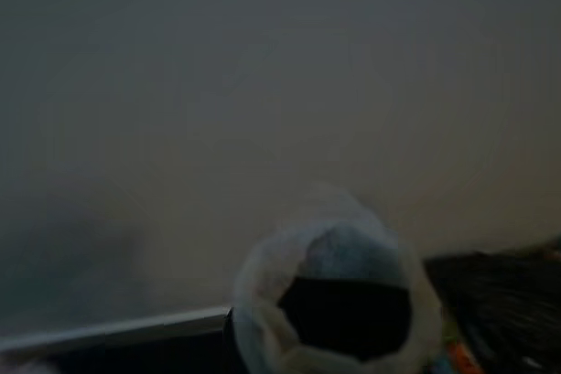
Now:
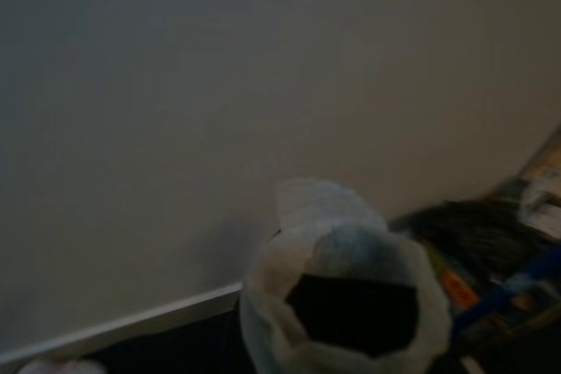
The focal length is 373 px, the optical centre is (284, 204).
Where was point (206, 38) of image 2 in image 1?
[89, 87]
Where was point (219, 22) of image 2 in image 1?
[99, 69]
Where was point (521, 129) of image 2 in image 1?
out of view
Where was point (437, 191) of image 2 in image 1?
[460, 243]
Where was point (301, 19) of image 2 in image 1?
[209, 62]
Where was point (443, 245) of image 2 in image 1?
[458, 310]
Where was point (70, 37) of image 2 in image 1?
out of view
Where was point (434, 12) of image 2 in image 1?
[406, 47]
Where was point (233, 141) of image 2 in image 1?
[162, 189]
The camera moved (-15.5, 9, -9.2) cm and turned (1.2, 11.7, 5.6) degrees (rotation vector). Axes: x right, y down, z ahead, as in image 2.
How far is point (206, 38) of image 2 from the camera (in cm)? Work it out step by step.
Match in image 1: (89, 87)
Lens distortion: small
Corrected for the turn = (89, 87) rotated by (-1.2, -11.7, -5.6) degrees = (-32, 105)
Disparity in x = -32 - 206 = -238 px
Pixels from centre = -32 - 284 = -316 px
Depth = (focal length * move right - pixels from centre * move ahead) / disparity = (373 * (-15.5) - (-316) * (-9.2)) / (-238) = (-5781.5 - 2907.2) / (-238) = -8688.7 / (-238) = 36.5 cm
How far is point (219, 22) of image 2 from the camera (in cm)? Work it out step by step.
Match in image 1: (99, 69)
Lens distortion: small
Corrected for the turn = (99, 69) rotated by (-1.2, -11.7, -5.6) degrees = (-21, 85)
Disparity in x = -21 - 219 = -240 px
Pixels from centre = -21 - 284 = -305 px
Depth = (focal length * move right - pixels from centre * move ahead) / disparity = (373 * (-15.5) - (-305) * (-9.2)) / (-240) = (-5781.5 - 2806) / (-240) = -8587.5 / (-240) = 35.8 cm
